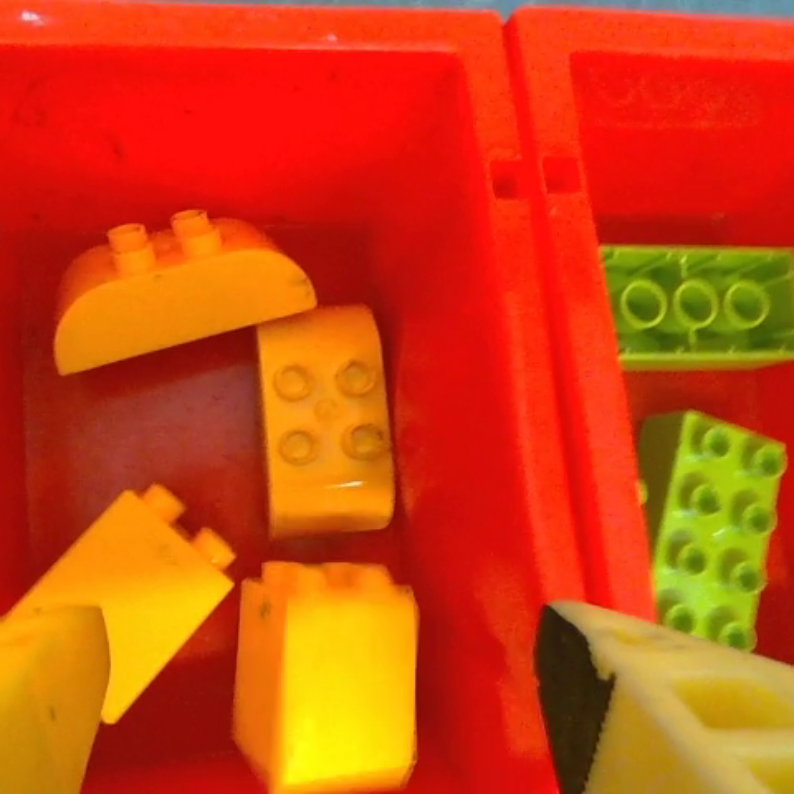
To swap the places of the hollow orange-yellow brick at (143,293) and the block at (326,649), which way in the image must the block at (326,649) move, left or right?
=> left
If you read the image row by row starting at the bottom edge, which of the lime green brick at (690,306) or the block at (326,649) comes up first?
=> the block
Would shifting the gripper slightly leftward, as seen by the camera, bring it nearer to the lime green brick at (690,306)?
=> no
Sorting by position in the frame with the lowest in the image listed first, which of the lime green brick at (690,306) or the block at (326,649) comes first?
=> the block
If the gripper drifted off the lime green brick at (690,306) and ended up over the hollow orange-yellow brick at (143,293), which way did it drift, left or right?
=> left
